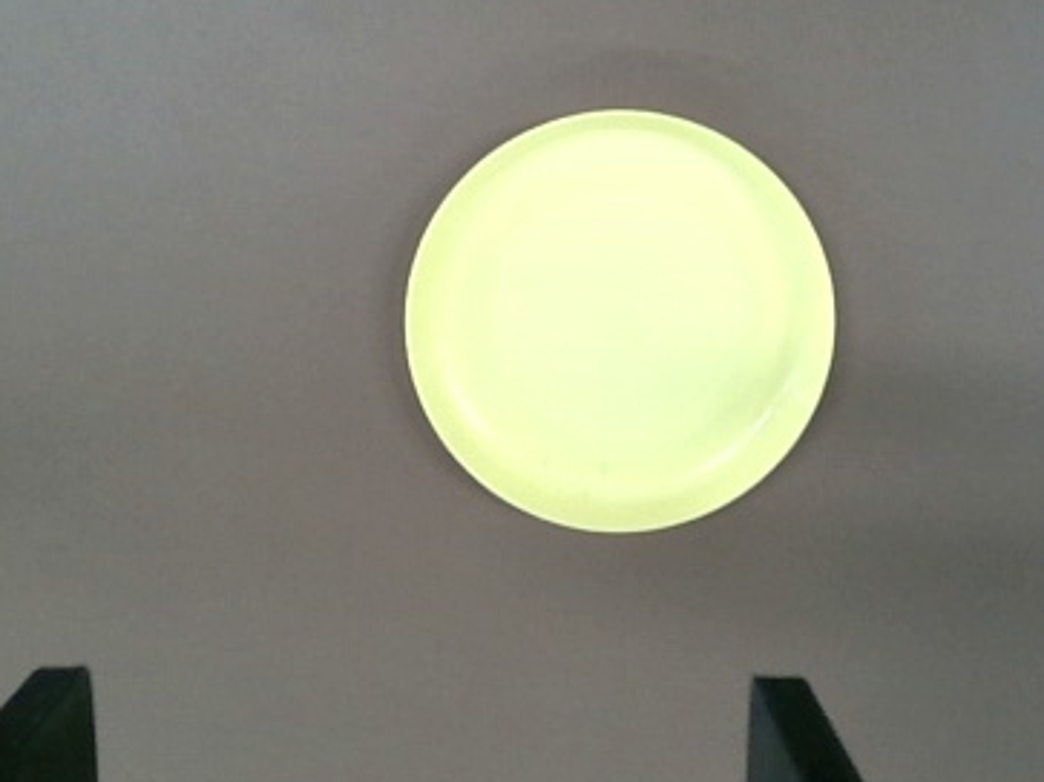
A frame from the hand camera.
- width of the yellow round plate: 18.5 centimetres
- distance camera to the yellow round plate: 49.4 centimetres
